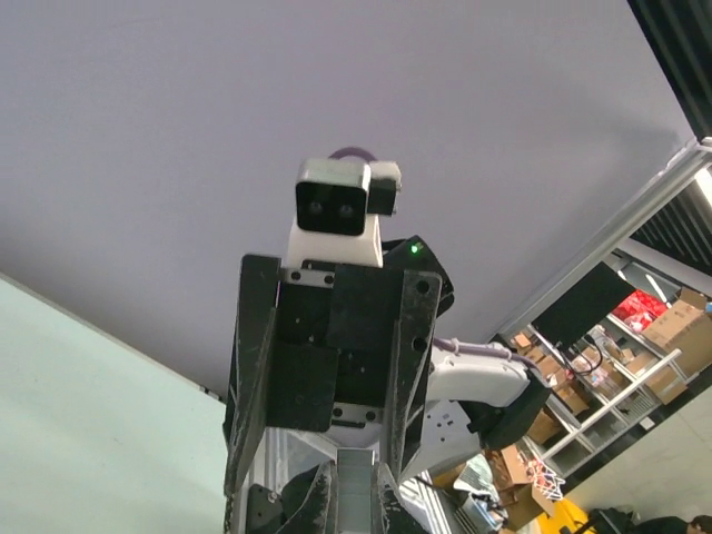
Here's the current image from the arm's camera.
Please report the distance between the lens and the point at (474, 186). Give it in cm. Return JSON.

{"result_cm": 73.4}

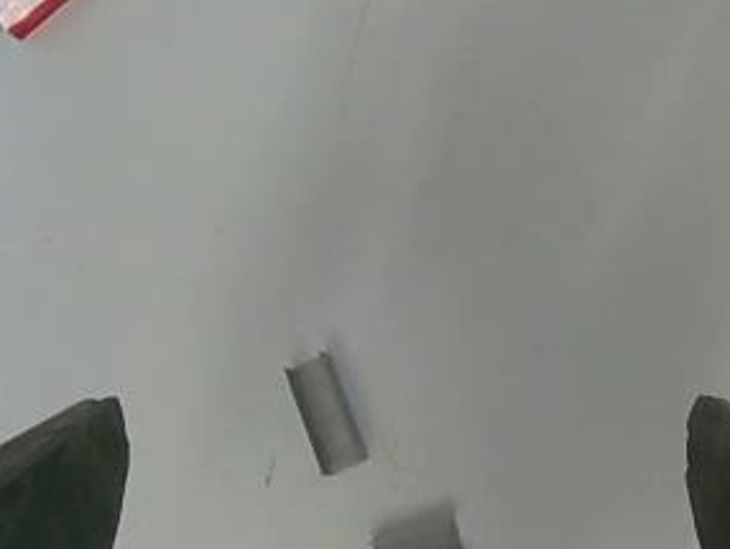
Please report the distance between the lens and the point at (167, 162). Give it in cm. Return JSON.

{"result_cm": 34.5}

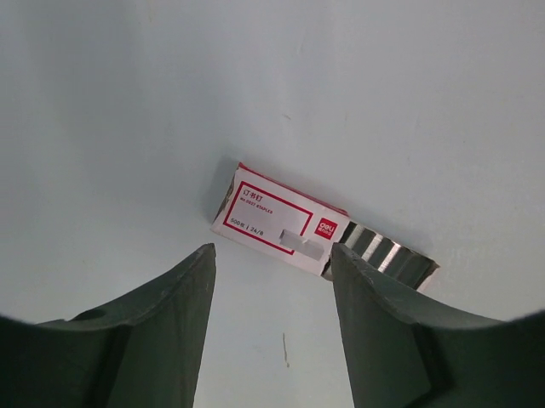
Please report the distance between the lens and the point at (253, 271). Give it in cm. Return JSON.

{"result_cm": 20.0}

